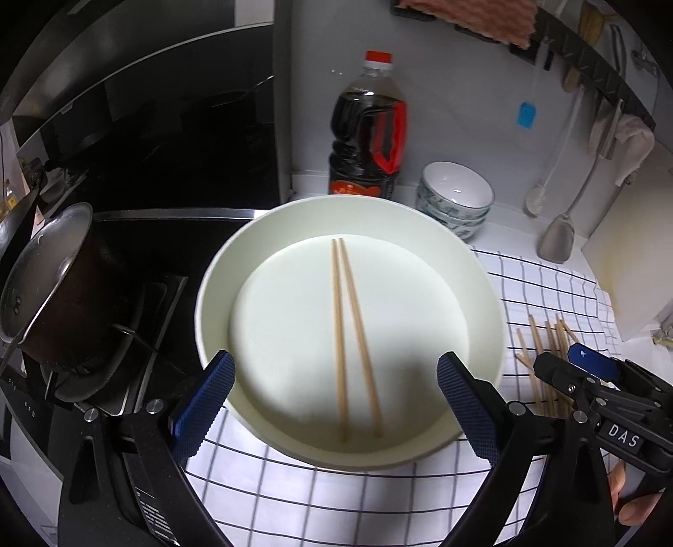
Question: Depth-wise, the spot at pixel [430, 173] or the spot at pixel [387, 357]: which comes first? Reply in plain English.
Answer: The closer one is the spot at pixel [387, 357].

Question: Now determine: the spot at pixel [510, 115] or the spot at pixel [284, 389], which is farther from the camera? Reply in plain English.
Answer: The spot at pixel [510, 115], I'd say.

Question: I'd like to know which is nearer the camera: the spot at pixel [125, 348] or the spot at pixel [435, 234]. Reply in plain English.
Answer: Closer: the spot at pixel [125, 348]

